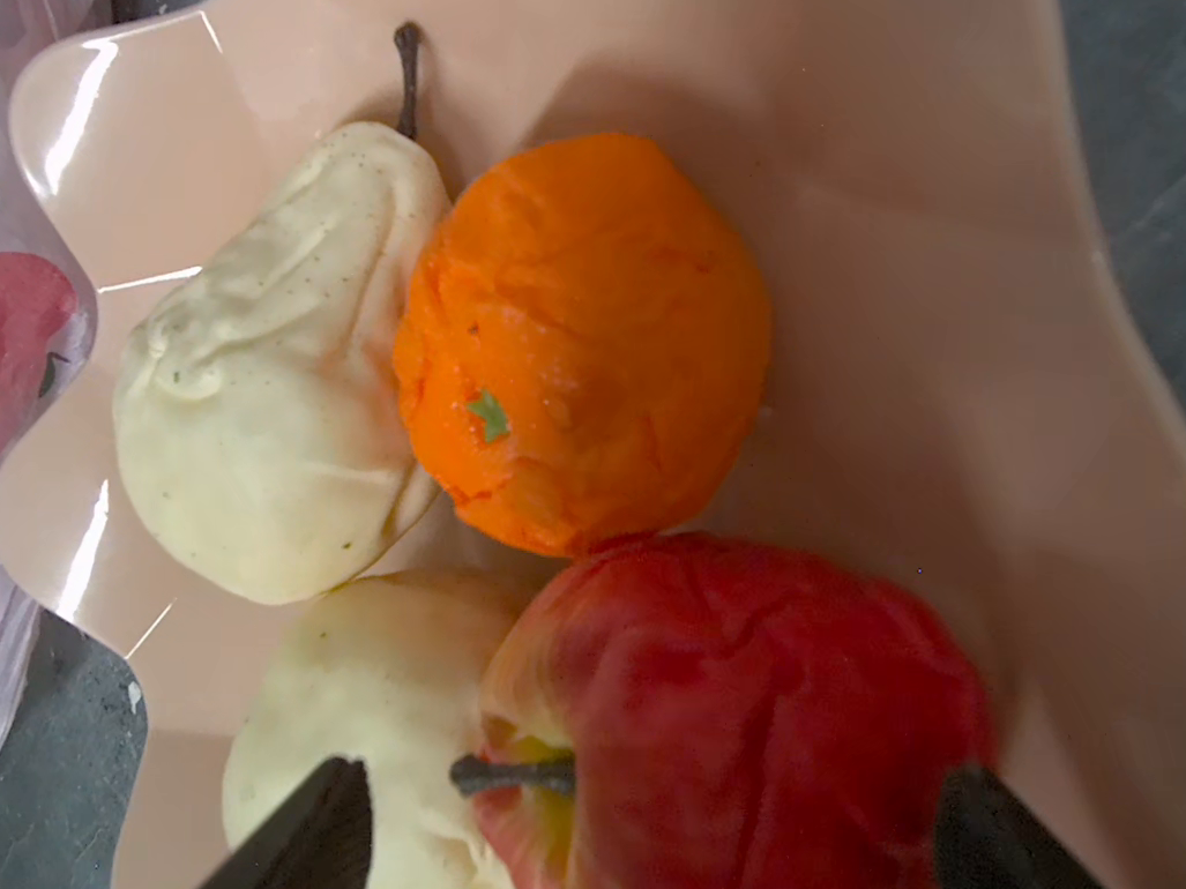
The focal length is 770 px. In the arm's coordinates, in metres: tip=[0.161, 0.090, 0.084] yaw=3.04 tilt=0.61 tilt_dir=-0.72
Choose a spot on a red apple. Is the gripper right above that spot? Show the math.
Red apple: pixel (732, 774)
Going straight down, the gripper lands at: (644, 797)
Error right in the picture ≈ 0.011 m
Error up in the picture ≈ 0.005 m
Picture right, in the arm's axes = (cos(yaw), sin(yaw)) = (cos(3.04), sin(3.04)) = (-0.995, 0.101)
Picture up, in the arm's axes = (-sin(yaw), cos(yaw)) = (-0.101, -0.995)
Move = error right · picture right + error up · picture up = 0.011 · (-0.995, 0.101) + 0.005 · (-0.101, -0.995) = (-0.011, -0.004) m
Goal = tip + move = (0.161, 0.090) + (-0.011, -0.004) = (0.150, 0.086) m
Distance to move = √((-0.011)² + (-0.004)²) = 0.012 m
Lined up (within 0.02 m)? 0.012 < 0.02, so yes
